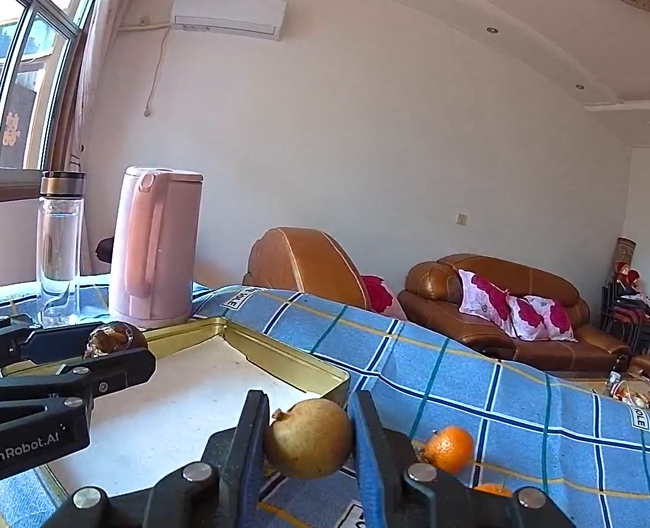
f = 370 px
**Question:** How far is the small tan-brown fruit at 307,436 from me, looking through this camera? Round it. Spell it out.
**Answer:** Nine centimetres

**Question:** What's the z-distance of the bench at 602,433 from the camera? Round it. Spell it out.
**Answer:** Thirty-two centimetres

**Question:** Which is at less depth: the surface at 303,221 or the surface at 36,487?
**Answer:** The surface at 36,487

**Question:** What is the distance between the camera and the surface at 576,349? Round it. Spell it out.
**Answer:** Two hundred thirty-six centimetres

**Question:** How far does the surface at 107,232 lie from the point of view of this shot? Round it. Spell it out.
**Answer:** Two hundred thirty-two centimetres

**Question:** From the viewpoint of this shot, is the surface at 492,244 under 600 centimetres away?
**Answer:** Yes

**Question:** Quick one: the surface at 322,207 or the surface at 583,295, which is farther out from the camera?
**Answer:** The surface at 583,295

